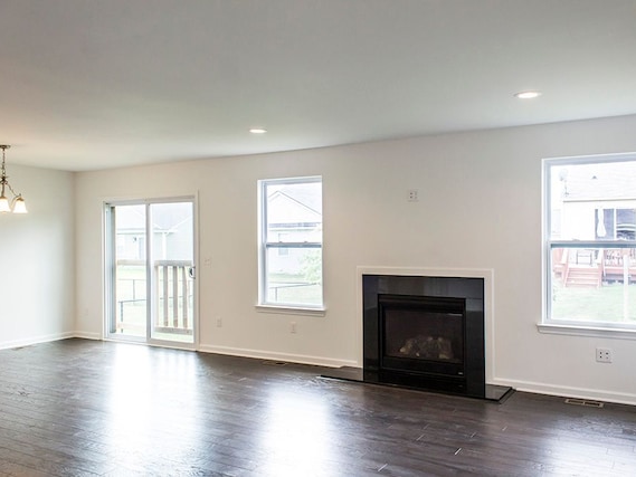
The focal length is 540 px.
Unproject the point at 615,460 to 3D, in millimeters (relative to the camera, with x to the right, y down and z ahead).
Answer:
(1791, 1340, 3231)

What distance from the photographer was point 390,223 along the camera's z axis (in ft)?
17.8

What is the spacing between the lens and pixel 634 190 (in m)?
4.46

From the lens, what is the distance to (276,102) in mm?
3879

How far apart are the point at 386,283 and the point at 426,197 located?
94cm

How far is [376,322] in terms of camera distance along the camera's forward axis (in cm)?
544

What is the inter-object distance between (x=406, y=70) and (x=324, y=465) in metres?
2.39

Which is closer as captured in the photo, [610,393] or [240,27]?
[240,27]

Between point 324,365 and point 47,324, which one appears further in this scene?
point 47,324

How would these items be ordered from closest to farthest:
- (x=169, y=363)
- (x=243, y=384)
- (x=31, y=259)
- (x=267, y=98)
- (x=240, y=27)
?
(x=240, y=27), (x=267, y=98), (x=243, y=384), (x=169, y=363), (x=31, y=259)

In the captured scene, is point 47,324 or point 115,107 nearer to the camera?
point 115,107

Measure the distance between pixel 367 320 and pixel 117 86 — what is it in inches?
128

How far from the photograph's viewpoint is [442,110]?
4.14m

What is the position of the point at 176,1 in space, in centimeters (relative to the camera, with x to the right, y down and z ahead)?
(-59, -99, 225)

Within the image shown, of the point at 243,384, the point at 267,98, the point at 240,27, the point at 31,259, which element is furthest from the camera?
the point at 31,259

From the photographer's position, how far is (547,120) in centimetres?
452

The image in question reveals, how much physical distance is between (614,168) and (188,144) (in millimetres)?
4002

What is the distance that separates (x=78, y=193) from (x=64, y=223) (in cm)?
48

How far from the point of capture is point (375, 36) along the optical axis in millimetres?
2637

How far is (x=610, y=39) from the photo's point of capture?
2.70 m

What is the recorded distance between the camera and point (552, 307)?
15.6ft

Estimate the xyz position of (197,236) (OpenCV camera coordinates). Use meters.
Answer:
(-1.49, -0.03, 6.66)

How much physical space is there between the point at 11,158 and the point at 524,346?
6041 mm
